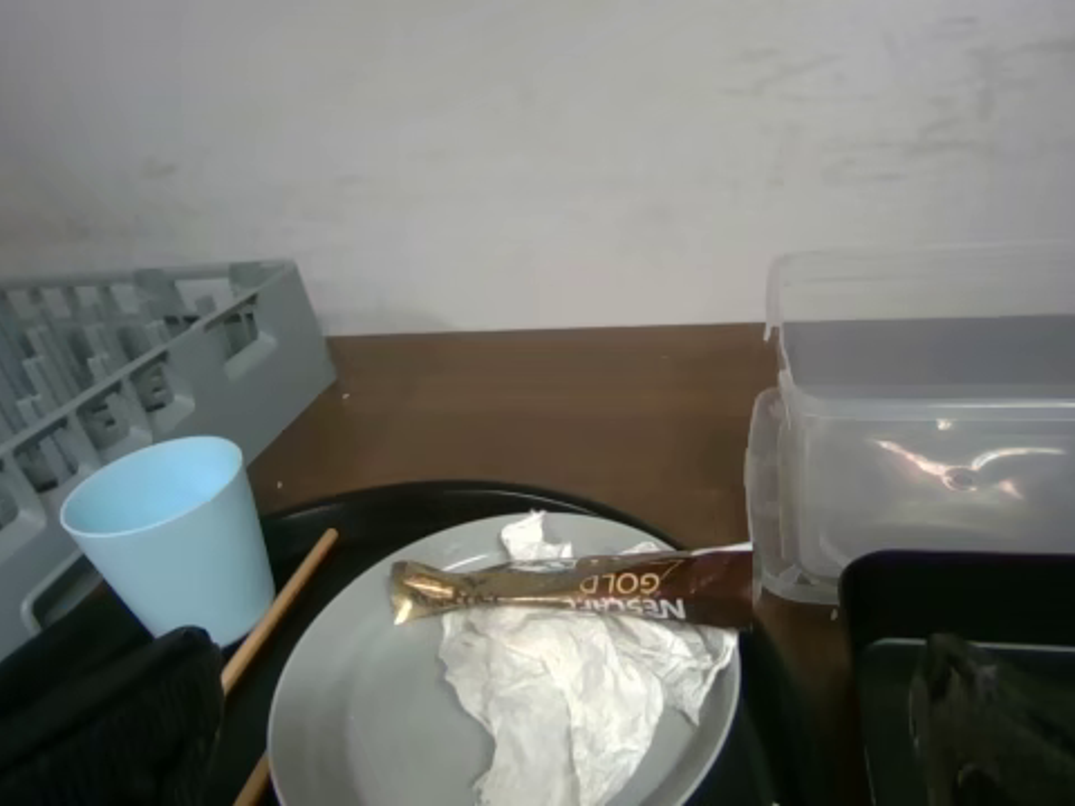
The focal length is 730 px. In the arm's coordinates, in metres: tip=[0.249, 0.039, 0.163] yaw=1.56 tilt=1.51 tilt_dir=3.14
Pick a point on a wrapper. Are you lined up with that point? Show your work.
Wrapper: at (569, 592)
Spot straight below the gripper: below the picture
Offset right in the picture ≈ -0.015 m
Offset up in the picture ≈ 0.153 m
Picture right, in the arm's axes = (cos(yaw), sin(yaw)) = (cos(1.56), sin(1.56)) = (0.011, 1.000)
Picture up, in the arm's axes = (-sin(yaw), cos(yaw)) = (-1.000, 0.011)
Move = offset right × picture right + offset up × picture up = -0.015 × (0.011, 1.000) + 0.153 × (-1.000, 0.011) = (-0.153, -0.013) m
Goal = tip + move = (0.249, 0.039) + (-0.153, -0.013) = (0.096, 0.026) m
Distance to move = √((-0.153)² + (-0.013)²) = 0.154 m
Lined up (within 0.02 m)? 0.154 ≥ 0.02, so no
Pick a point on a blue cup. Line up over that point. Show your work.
Blue cup: at (173, 533)
Spot straight below the gripper: below the picture
Offset right in the picture ≈ -0.176 m
Offset up in the picture ≈ 0.172 m
Picture right, in the arm's axes = (cos(yaw), sin(yaw)) = (cos(1.56), sin(1.56)) = (0.011, 1.000)
Picture up, in the arm's axes = (-sin(yaw), cos(yaw)) = (-1.000, 0.011)
Move = offset right × picture right + offset up × picture up = -0.176 × (0.011, 1.000) + 0.172 × (-1.000, 0.011) = (-0.174, -0.174) m
Goal = tip + move = (0.249, 0.039) + (-0.174, -0.174) = (0.075, -0.135) m
Distance to move = √((-0.174)² + (-0.174)²) = 0.246 m
Lined up to begin with (within 0.02 m)? 0.246 ≥ 0.02, so no
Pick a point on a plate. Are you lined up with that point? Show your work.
Plate: at (368, 717)
Spot straight below the gripper: below the picture
Offset right in the picture ≈ -0.104 m
Offset up in the picture ≈ 0.137 m
Picture right, in the arm's axes = (cos(yaw), sin(yaw)) = (cos(1.56), sin(1.56)) = (0.011, 1.000)
Picture up, in the arm's axes = (-sin(yaw), cos(yaw)) = (-1.000, 0.011)
Move = offset right × picture right + offset up × picture up = -0.104 × (0.011, 1.000) + 0.137 × (-1.000, 0.011) = (-0.138, -0.102) m
Goal = tip + move = (0.249, 0.039) + (-0.138, -0.102) = (0.111, -0.063) m
Distance to move = √((-0.138)² + (-0.102)²) = 0.172 m
Lined up (within 0.02 m)? 0.172 ≥ 0.02, so no
